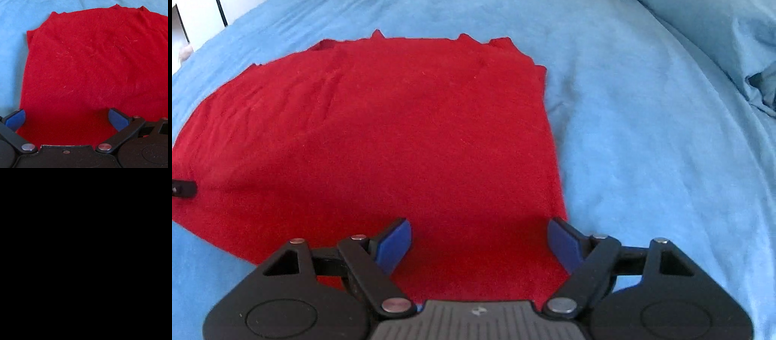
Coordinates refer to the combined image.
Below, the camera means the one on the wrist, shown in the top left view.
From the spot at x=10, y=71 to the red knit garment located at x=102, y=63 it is 13.9 cm.
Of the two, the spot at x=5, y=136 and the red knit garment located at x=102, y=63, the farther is the red knit garment located at x=102, y=63.
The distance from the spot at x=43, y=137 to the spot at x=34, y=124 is 1.9 cm.
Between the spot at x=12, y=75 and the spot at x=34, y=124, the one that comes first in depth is the spot at x=34, y=124.
